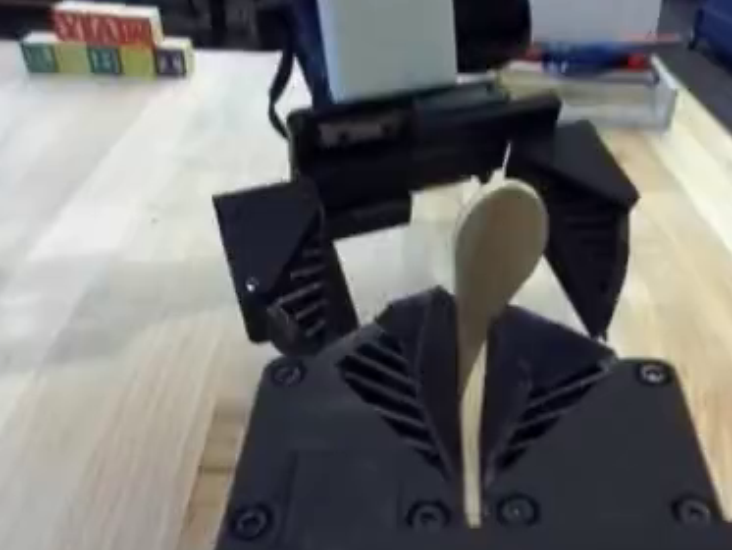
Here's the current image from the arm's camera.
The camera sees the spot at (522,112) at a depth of 31.5 centimeters.
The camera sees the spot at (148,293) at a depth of 43.8 centimeters.
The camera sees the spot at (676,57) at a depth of 370.6 centimeters.
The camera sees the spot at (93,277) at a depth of 45.2 centimeters.
